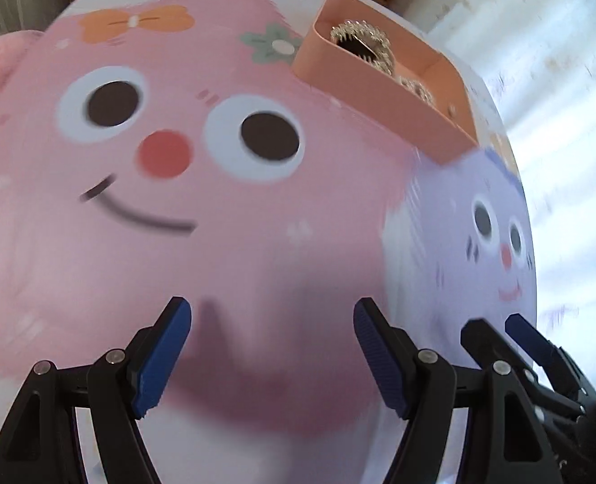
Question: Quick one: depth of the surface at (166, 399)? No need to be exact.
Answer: Looking through the camera, the surface at (166, 399) is about 12cm away.

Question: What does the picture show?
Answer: A robot gripper is held over a surface printed with smiling cartoon faces, with an open peach box holding a shiny beaded item near the top.

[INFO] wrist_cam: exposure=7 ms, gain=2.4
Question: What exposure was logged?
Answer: The logged exposure was 7 ms.

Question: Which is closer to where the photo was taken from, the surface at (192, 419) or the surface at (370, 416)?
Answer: From the camera's viewpoint, the closer of the surface at (192, 419) and the surface at (370, 416) is the surface at (192, 419).

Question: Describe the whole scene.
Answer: A black gripper with blue inner pads reaches over a surface printed with a large pink cartoon face and a smaller lavender one. An open peach box with shiny, beaded-looking contents sits near the top, and pale, sheer-looking fabric hangs on the right. Part of another black mechanical device shows at the lower right.

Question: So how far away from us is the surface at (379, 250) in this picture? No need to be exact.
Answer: The distance between the lens and the surface at (379, 250) is 19cm.

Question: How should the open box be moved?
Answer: Keep it level so nothing spills.

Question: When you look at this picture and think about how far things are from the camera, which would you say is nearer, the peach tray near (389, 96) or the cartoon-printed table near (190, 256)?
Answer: Of the two, the peach tray near (389, 96) and the cartoon-printed table near (190, 256), the one nearest the camera is the cartoon-printed table.

